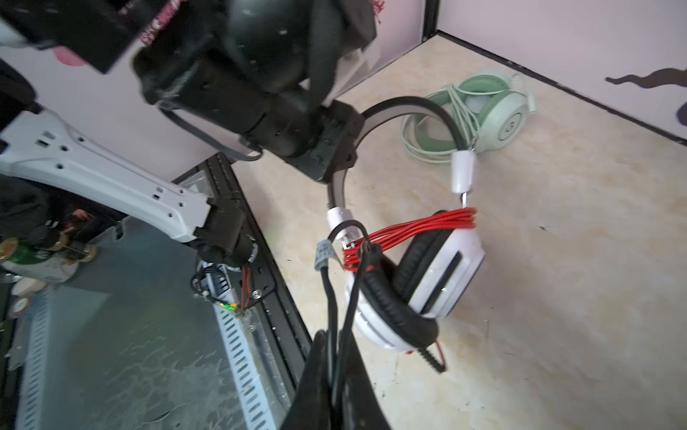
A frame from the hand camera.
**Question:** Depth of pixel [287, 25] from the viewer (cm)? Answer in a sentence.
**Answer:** In camera coordinates, pixel [287, 25] has a depth of 11.5 centimeters.

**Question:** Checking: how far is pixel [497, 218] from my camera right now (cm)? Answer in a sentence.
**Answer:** The camera sees pixel [497, 218] at a depth of 42.2 centimeters.

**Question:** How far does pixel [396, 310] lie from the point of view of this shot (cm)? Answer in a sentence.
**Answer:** In camera coordinates, pixel [396, 310] has a depth of 20.6 centimeters.

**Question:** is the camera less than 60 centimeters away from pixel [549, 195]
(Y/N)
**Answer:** Y

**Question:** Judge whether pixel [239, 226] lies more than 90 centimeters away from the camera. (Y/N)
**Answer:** N

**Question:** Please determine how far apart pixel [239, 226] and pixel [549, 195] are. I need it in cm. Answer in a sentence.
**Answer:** From pixel [239, 226] to pixel [549, 195] it is 53.7 centimeters.

